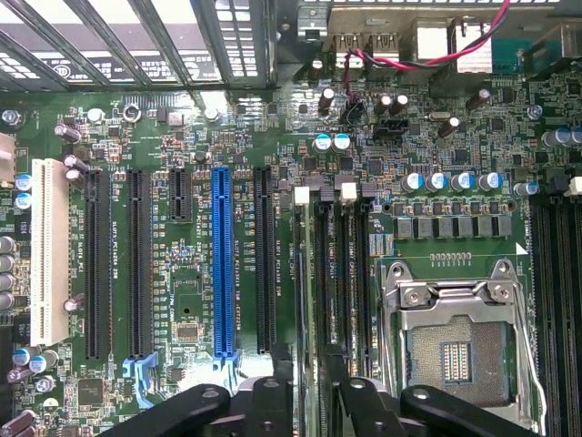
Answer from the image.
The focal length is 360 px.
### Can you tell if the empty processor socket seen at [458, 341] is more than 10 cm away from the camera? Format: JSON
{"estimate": true}

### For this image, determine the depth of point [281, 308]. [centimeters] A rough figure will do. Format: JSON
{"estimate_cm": 18}

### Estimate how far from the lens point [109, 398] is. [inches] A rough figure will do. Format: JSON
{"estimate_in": 7}

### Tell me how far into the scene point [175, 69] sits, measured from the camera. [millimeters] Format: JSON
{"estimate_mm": 164}

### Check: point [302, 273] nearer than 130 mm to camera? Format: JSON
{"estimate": false}

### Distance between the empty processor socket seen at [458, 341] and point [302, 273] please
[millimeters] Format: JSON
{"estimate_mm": 87}

